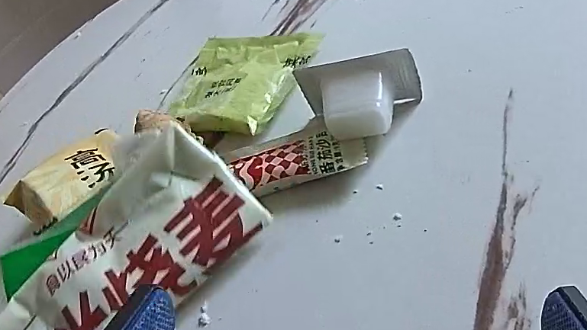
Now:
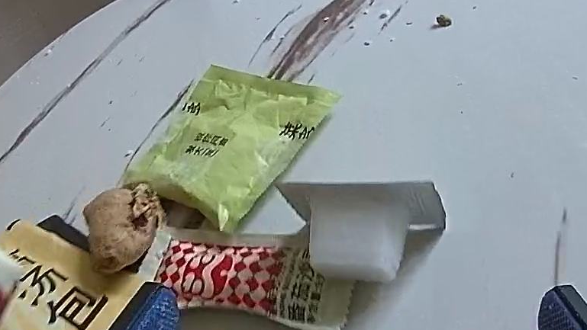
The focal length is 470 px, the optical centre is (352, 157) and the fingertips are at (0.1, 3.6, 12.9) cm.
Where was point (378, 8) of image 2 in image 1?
out of view
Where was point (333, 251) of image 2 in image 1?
[343, 107]
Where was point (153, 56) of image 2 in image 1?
[178, 26]
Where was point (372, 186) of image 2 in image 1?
[368, 58]
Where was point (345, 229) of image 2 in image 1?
[350, 90]
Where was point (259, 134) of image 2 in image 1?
[266, 69]
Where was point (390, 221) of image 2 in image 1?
[383, 81]
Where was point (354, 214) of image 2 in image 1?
[356, 80]
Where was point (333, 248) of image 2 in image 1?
[343, 105]
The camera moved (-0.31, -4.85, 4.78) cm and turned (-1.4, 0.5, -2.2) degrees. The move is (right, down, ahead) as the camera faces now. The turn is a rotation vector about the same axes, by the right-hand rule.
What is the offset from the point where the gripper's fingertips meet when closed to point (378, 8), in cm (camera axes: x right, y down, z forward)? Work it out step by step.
Match in image 1: out of view, so can't triangulate
Depth by eye ~ 25.0 cm
Right of the camera ~ 1.5 cm
Down from the camera ~ -8.3 cm
From the fingertips = (right, down, depth) - fingertips = (1.5, -8.3, 25.0) - (0.1, 3.6, 12.9) = (1.4, -11.9, 12.1) cm
Between the fingers? no
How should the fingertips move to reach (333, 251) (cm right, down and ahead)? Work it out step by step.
Match in image 1: (343, 107)
Lens distortion: small
Corrected for the turn = (343, 107) rotated by (1.4, -0.5, 2.2) degrees = (341, 95)
Disparity in y = 95 - 251 = -156 px
Pixels from centre = 95 - 157 = -62 px
Depth = (focal length * move down - pixels from centre * move ahead) / disparity = (470 * (-4.85) - (-62) * 4.78) / (-156) = (-2279.5 - (-296.36)) / (-156) = -1983.14 / (-156) = 12.7 cm
Right of the camera = (x - centre x) * depth / focal length = (333 - 352) * 12.7 / 470 = -0.5 cm
Down from the camera = (y - centre y) * depth / focal length = (251 - 157) * 12.7 / 470 = 2.5 cm
From the fingertips = (right, down, depth) - fingertips = (-0.5, 2.5, 12.7) - (0.1, 3.6, 12.9) = (-0.6, -1.1, -0.2) cm
Between the fingers? maybe
